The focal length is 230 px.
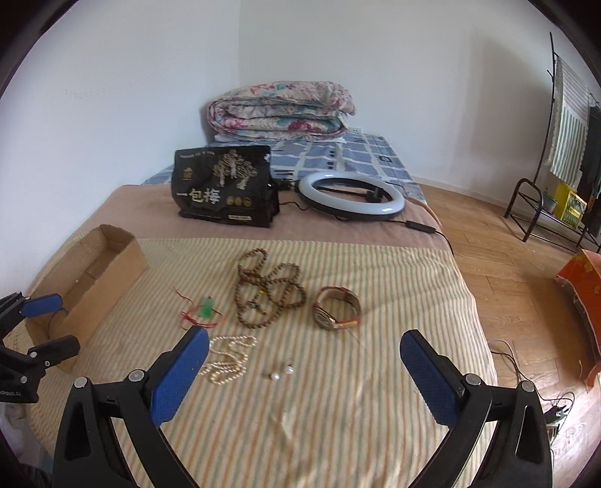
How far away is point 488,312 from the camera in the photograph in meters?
0.655

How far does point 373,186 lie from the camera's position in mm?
559

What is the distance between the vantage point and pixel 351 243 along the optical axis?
1.299 ft

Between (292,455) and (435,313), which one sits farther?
(435,313)

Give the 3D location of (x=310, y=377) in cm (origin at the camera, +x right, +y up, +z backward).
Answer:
(0.9, -12.3, -22.2)

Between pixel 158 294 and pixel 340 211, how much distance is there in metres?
0.352

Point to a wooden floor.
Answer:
[526,300]

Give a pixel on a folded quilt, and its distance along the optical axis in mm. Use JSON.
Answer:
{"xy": [282, 111], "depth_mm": 952}

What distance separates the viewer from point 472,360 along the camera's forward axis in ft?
0.722

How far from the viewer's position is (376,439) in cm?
16.5

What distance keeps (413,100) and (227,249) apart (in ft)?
5.048

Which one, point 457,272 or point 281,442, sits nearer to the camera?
point 281,442

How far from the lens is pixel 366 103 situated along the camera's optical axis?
3.989 feet

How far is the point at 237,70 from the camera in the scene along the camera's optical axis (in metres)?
1.128

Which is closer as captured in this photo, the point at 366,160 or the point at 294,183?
the point at 294,183

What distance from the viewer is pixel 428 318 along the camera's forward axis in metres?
0.270

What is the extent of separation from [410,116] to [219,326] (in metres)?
1.631

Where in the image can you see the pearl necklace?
(225, 359)

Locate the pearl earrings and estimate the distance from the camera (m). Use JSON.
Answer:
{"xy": [275, 377], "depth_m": 0.221}

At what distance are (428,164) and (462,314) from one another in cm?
152.8

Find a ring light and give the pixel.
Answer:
(351,195)

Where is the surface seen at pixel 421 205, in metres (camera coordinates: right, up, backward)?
(0.310, 0.142, -0.530)
